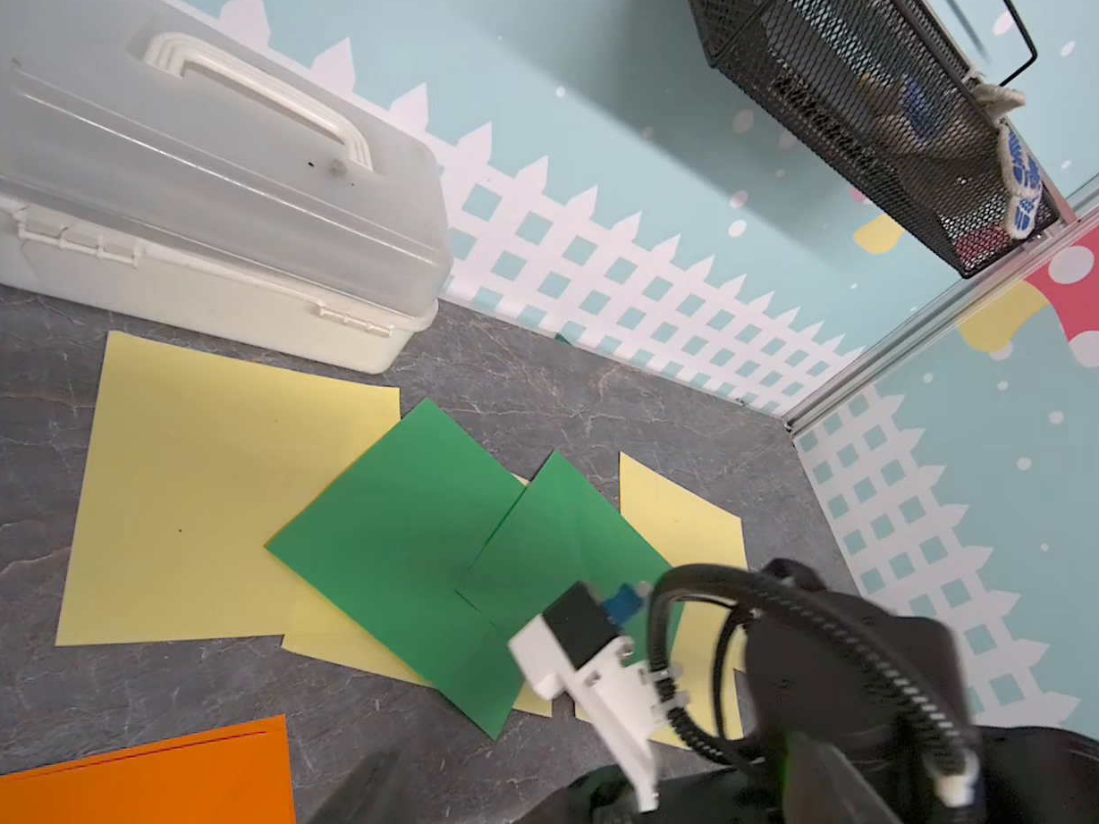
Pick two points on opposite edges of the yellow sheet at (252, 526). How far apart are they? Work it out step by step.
Physical size: about 18.6 cm
Endpoints: (241, 636), (269, 366)
Apparent size = sqrt((269 - 241)^2 + (636 - 366)^2) = 271 px
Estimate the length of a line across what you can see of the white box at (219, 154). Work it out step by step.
Physical size: about 18.5 cm
Endpoints: (132, 314), (270, 61)
Apparent size = sqrt((270 - 132)^2 + (314 - 61)^2) = 288 px
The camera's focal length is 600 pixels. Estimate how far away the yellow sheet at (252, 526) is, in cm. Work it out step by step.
Depth = focal length * physical size / apparent size = 600 * 18.6 / 271 = 41.2 cm
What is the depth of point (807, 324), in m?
0.849
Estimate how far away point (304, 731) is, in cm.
33.5
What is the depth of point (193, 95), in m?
0.345
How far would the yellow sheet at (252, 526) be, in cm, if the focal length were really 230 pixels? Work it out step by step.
Depth = focal length * physical size / apparent size = 230 * 18.6 / 271 = 15.8 cm
